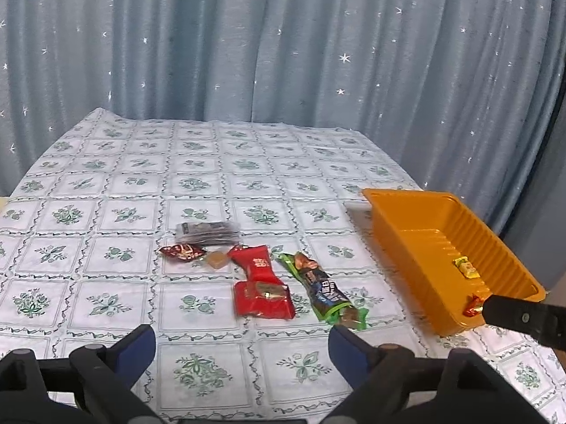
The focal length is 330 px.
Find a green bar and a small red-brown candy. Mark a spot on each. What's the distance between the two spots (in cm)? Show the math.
Green bar: at (319, 289), depth ≈ 38.1 cm
Small red-brown candy: at (182, 252), depth ≈ 40.7 cm
Gap across the image ≈ 17.0 cm
Depth gap = 40.7 - 38.1 = 2.6 cm
Straight-line distance = √(gap across the image² + depth gap²) = √(17.0² + 2.6²) = 17.2 cm
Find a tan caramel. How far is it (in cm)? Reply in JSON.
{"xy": [216, 259], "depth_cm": 41.4}
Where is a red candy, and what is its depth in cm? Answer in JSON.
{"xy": [474, 305], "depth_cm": 37.4}
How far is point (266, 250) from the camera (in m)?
0.421
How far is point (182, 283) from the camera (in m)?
0.389
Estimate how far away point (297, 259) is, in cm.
41.5
